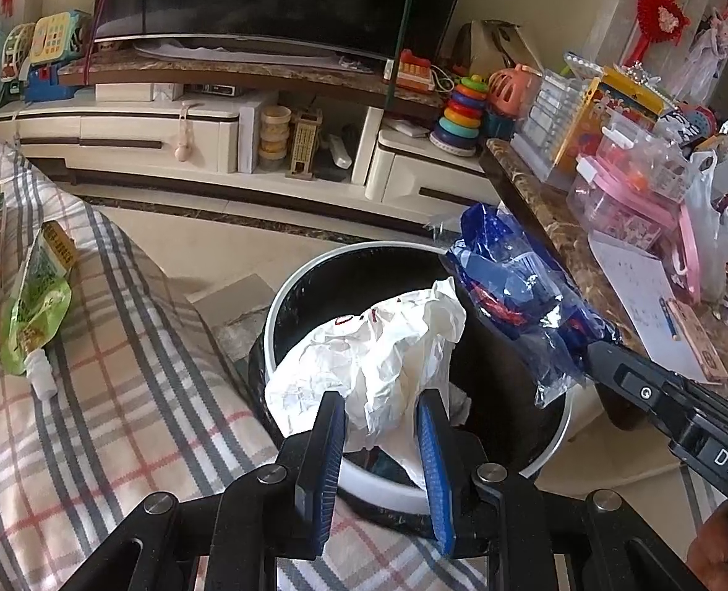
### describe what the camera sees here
A gripper's jaws are in front of a crumpled white item over a black bin, with a second gripper holding a blue wrapper at right, a plaid-covered surface at left, and cabinets and toys behind.

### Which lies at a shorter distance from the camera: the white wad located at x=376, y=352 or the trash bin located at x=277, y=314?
The white wad

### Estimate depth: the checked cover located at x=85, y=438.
17.1 centimetres

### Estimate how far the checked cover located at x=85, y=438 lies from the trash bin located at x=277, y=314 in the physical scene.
14.6 centimetres

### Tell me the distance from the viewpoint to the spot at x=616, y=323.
43.2 centimetres

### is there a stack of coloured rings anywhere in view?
Yes, there's one by the cabinet at the back.

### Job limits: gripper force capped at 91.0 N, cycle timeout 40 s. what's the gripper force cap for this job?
91.0 N

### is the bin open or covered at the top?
It's open at the top.

